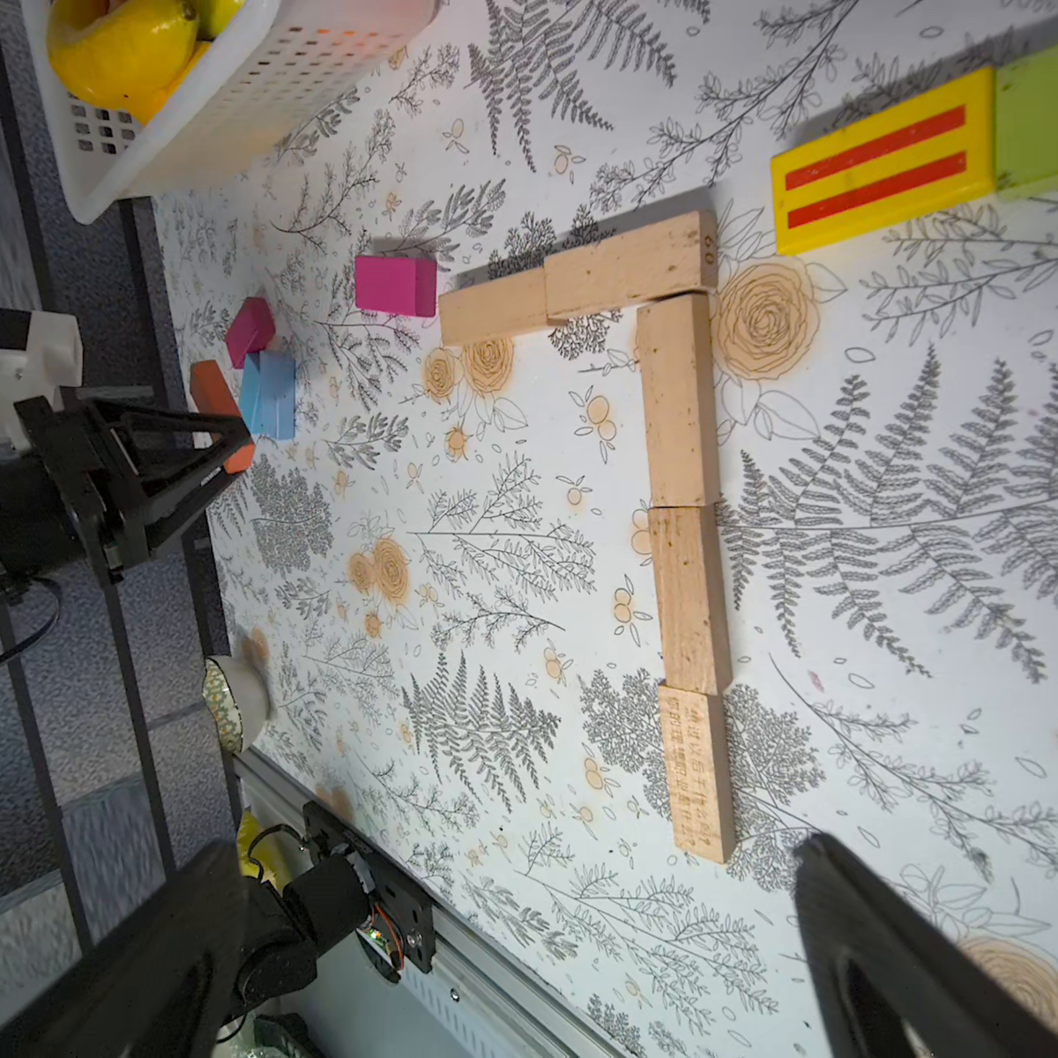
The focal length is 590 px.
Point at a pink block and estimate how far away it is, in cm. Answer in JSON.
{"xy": [396, 280], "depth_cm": 33.7}
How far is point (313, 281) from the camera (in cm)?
42.4
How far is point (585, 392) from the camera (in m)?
0.282
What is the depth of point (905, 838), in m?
0.221
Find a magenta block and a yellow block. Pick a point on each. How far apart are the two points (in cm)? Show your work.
Magenta block: pixel (249, 336), depth ≈ 47.8 cm
Yellow block: pixel (907, 163), depth ≈ 17.2 cm
Difference across the image ≈ 33.1 cm
Depth difference = 47.8 − 17.2 = 30.6 cm
Total distance = √(difference across the image² + depth difference²) = √(33.1² + 30.6²) = 45.1 cm
